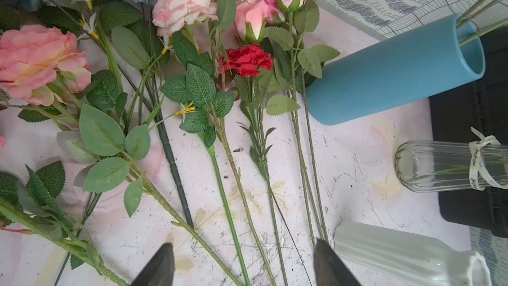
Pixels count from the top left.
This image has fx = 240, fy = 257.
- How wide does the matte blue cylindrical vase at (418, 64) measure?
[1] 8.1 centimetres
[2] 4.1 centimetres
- [1] 8.1 centimetres
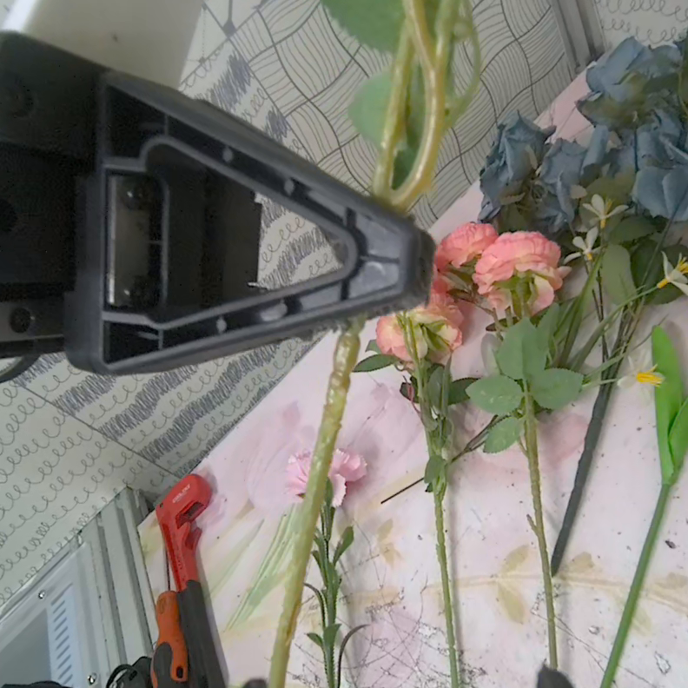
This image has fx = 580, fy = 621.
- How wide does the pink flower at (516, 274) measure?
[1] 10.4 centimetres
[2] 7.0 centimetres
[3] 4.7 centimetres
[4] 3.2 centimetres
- [2] 7.0 centimetres
